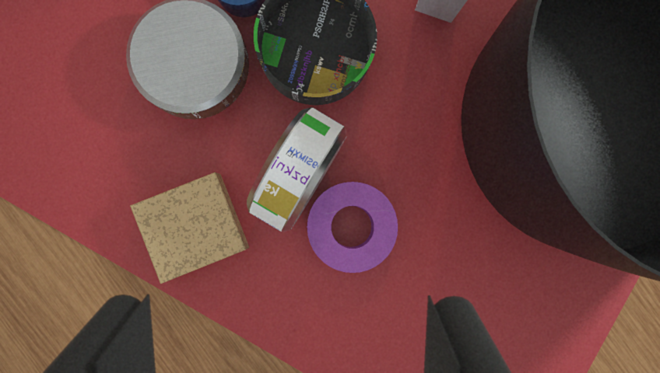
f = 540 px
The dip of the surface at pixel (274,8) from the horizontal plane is 87 degrees.
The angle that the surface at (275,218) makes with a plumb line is 31 degrees.
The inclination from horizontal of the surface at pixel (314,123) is 45 degrees.
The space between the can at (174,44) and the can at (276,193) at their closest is 2.1 inches.
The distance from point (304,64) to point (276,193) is 5.0 inches.
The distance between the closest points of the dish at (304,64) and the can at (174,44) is 0.3 inches.
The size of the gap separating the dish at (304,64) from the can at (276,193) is 0.4 inches.
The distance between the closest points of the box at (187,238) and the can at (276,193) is 0.7 inches.
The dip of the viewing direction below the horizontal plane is 87 degrees.
